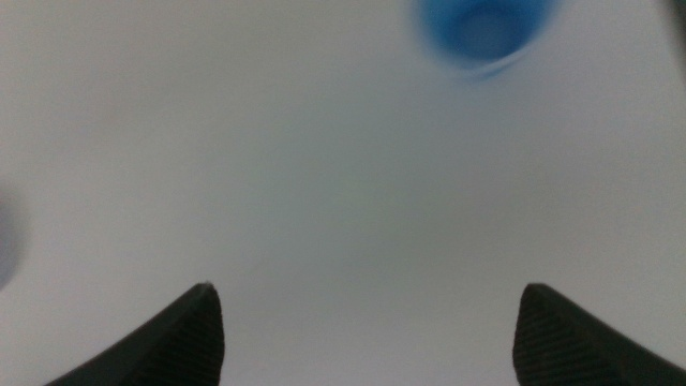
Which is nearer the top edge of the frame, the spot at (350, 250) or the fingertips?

The spot at (350, 250)

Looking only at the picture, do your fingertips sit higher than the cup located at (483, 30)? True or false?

False

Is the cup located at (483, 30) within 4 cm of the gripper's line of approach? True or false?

False

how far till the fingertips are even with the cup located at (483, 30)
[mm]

227 mm

